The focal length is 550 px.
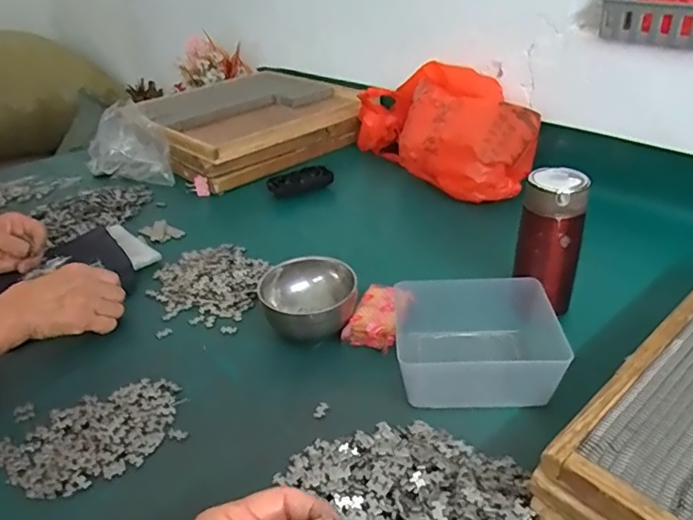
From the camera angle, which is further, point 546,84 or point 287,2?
point 287,2

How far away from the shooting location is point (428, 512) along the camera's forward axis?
1.334 ft

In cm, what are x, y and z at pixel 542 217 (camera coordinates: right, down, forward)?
(20.2, -4.4, 56.3)

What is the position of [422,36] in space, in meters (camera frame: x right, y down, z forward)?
(0.209, -0.611, 1.491)

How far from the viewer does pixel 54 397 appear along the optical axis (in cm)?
57.3

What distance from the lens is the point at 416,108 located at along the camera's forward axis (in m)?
0.918

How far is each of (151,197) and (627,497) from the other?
0.836m

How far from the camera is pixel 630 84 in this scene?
0.770m

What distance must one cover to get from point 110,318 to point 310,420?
10.44 inches

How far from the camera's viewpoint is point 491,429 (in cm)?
50.9

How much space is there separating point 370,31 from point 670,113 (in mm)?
892

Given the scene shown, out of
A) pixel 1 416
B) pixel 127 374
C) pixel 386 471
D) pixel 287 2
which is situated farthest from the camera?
pixel 287 2

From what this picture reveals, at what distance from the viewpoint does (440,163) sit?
84.6cm

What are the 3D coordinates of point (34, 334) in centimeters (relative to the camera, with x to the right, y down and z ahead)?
(-33.3, 7.9, 58.1)

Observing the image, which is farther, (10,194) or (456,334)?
(10,194)

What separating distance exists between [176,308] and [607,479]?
0.510m

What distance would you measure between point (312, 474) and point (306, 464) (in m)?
0.016

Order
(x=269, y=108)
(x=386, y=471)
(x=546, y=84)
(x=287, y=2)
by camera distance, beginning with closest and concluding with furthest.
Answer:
(x=386, y=471)
(x=546, y=84)
(x=269, y=108)
(x=287, y=2)

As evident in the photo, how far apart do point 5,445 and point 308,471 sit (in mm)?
287

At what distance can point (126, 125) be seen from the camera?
1.015m

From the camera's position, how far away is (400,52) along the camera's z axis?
1509mm

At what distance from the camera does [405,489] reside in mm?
424

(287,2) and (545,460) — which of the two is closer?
(545,460)
